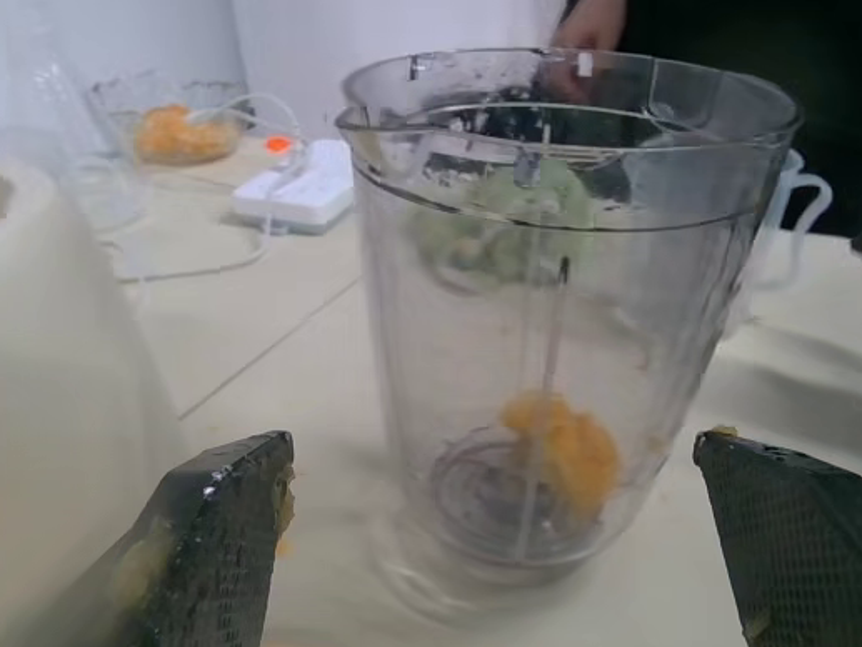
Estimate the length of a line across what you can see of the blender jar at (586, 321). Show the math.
Actual size ~ 18.8 cm
Opposite edges: (562, 51), (607, 542)
Size in pixels = sqrt((607 - 562)**2 + (542 - 51)**2) = 493 px
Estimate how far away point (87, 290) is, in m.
0.19
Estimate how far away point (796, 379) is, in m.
0.39
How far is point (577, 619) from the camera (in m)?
0.25
